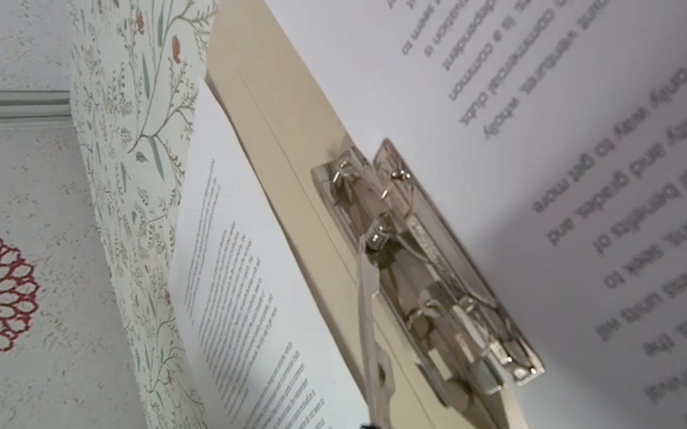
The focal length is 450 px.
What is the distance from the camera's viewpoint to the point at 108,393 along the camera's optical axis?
658 mm

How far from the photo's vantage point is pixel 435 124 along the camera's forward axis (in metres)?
0.11

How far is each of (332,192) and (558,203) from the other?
0.08 m

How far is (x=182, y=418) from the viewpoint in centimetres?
43.1

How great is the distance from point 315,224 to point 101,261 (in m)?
0.64

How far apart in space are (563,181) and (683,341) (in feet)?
0.11

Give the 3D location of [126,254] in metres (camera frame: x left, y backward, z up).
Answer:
(0.232, -0.520, -0.040)

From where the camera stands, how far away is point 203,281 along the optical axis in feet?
1.00

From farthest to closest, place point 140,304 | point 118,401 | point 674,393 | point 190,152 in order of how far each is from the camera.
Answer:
point 118,401, point 140,304, point 190,152, point 674,393

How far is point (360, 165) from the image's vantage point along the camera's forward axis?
0.14 metres

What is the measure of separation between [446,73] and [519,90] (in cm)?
2.1

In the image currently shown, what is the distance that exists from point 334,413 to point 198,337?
0.582 feet

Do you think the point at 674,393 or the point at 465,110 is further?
the point at 465,110

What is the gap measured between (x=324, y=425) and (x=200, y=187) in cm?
14.8

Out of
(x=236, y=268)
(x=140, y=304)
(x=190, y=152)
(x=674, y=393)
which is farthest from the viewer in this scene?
(x=140, y=304)

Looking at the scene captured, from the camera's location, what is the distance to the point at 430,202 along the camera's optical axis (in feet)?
0.39

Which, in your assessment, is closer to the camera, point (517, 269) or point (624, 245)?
point (624, 245)

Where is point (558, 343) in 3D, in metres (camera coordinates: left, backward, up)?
(-0.048, -0.096, -0.027)

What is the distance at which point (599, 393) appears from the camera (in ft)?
0.30

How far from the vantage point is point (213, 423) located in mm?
341

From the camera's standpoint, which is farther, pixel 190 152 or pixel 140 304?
pixel 140 304

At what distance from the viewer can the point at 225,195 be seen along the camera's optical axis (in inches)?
9.64

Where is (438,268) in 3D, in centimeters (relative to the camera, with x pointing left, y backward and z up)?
(-2.6, -12.0, -1.3)
